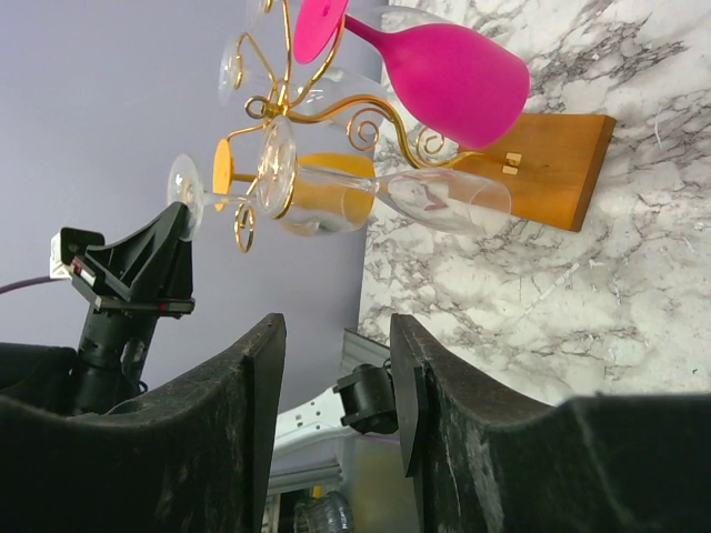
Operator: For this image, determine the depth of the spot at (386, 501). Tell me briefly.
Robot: About 73.9 cm.
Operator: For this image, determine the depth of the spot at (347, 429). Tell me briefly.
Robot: About 58.3 cm.
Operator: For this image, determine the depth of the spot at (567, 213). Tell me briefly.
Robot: About 46.2 cm.
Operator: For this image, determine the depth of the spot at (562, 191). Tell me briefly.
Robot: About 46.9 cm.
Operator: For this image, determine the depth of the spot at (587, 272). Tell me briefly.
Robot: About 46.0 cm.
